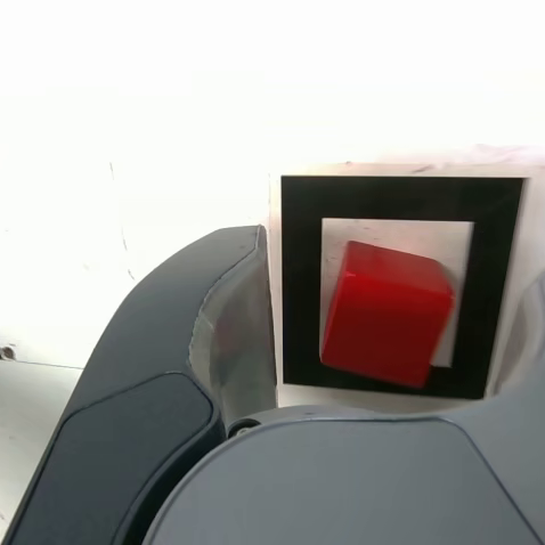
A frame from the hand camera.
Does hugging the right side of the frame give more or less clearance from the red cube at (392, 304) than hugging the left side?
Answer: less
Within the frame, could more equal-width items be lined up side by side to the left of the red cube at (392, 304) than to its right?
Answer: yes
